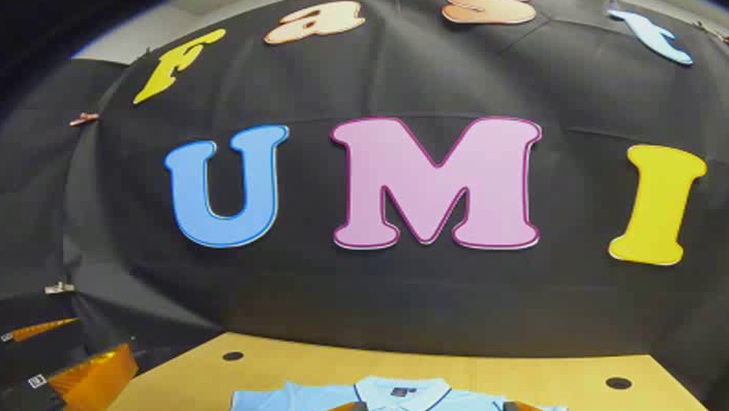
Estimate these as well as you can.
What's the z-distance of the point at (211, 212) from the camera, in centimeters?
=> 63.6 centimeters
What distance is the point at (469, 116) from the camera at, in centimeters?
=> 47.4 centimeters
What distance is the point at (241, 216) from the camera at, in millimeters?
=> 618 millimeters
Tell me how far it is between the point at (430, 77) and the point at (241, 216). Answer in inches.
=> 18.2 inches
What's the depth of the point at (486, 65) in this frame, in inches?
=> 17.6 inches
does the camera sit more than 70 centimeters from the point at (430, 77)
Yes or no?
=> No
